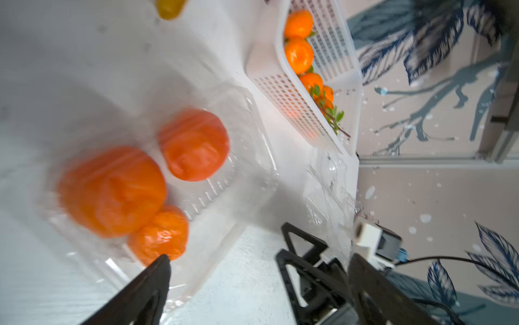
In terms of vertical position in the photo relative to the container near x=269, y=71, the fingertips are further down.
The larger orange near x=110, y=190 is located 4.9 inches from the end effector's fingertips.
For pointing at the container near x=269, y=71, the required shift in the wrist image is up.
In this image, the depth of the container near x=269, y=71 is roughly 10.8 inches.
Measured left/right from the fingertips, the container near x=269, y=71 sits 0.7 inches to the right.
